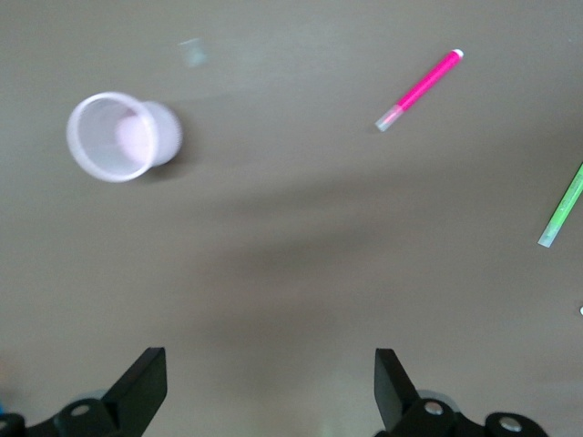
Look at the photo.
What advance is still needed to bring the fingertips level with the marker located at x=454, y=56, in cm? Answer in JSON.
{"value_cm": 28.7}
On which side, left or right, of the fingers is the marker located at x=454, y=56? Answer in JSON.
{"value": "right"}
